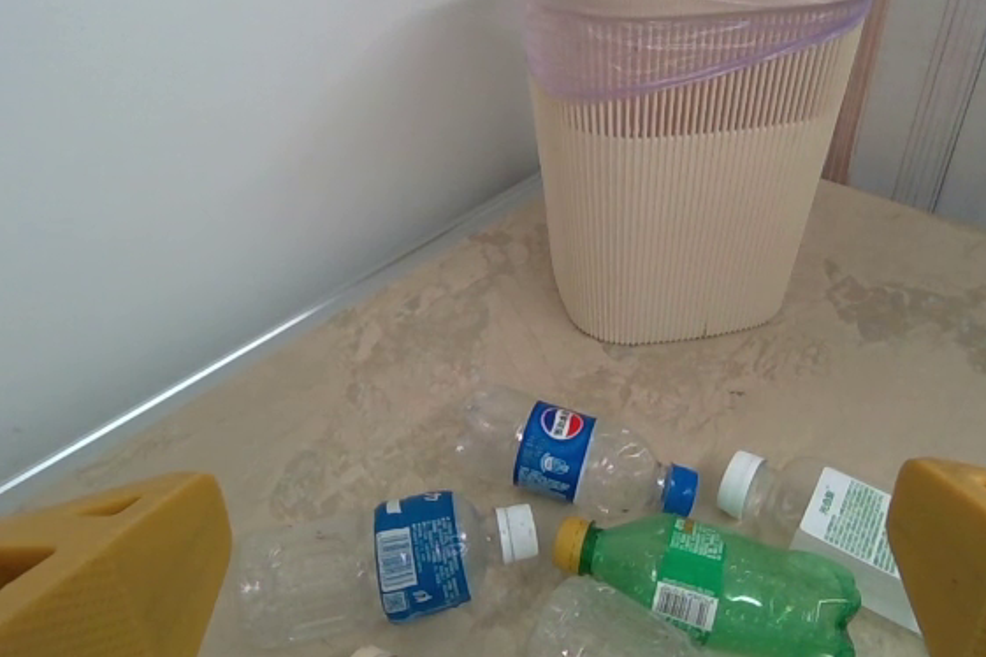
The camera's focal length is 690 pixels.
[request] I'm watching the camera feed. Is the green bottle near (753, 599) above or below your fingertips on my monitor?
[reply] below
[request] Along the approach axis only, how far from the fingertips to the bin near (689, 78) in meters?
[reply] 0.363
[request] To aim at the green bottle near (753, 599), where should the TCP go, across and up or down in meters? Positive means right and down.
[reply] [+0.104, +0.241]
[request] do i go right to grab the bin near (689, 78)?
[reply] yes
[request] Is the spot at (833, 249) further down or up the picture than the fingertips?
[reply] up
